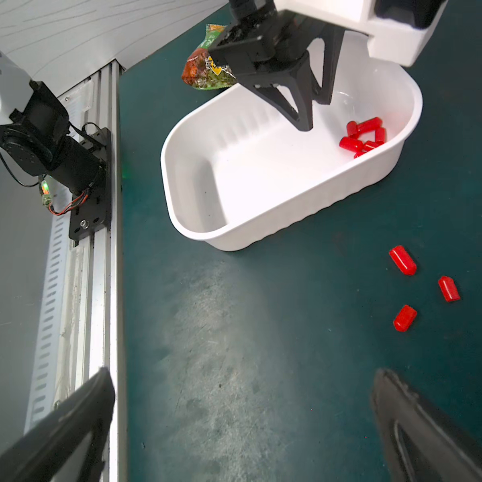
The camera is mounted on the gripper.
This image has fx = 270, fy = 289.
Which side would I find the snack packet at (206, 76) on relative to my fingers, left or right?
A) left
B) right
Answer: A
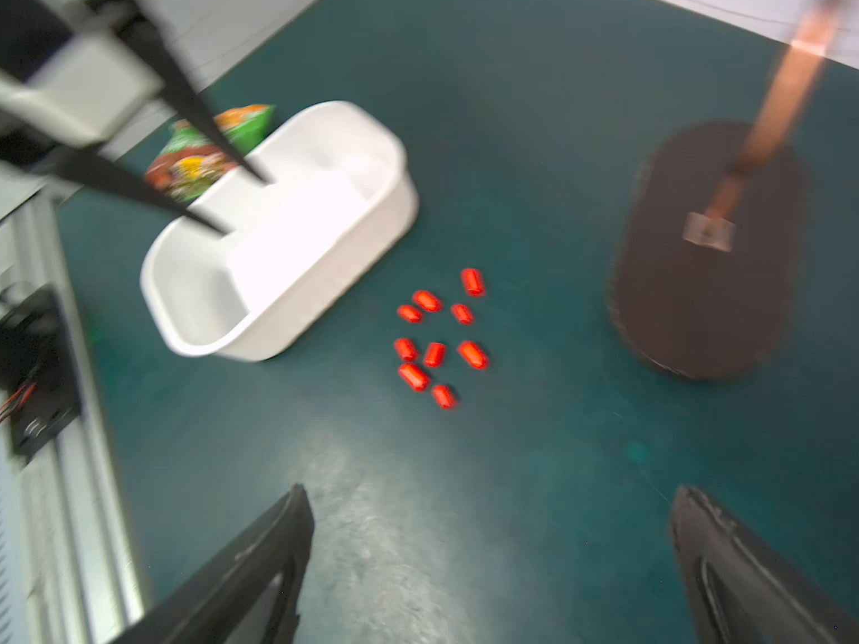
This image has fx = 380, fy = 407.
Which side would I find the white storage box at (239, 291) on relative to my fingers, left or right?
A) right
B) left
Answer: B
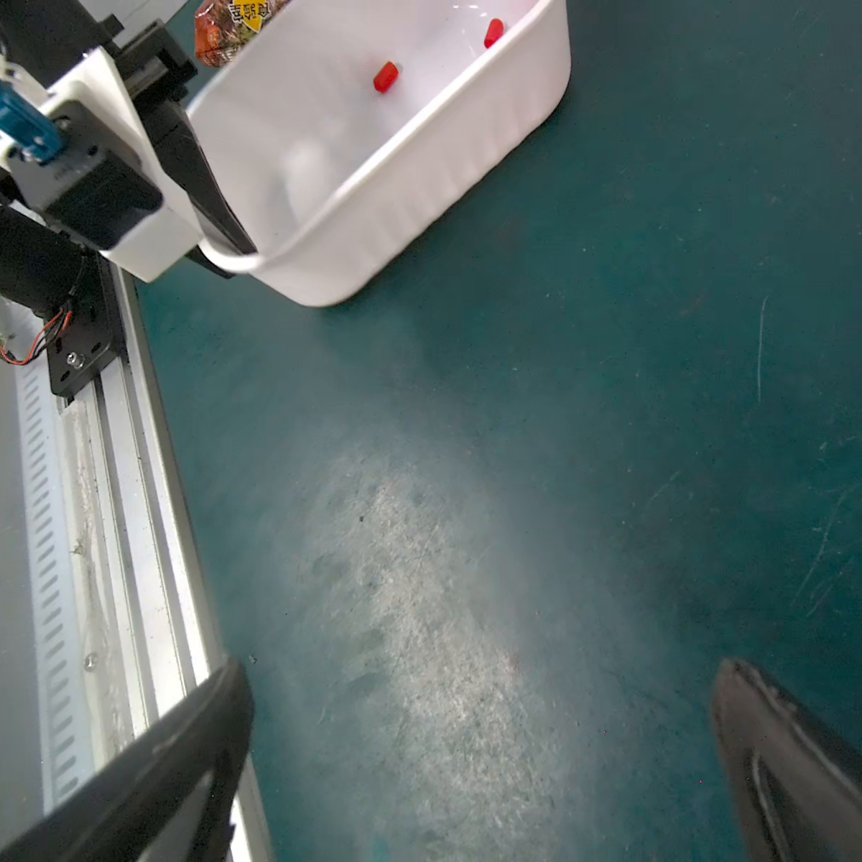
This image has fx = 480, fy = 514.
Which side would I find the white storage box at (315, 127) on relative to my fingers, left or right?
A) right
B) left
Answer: B
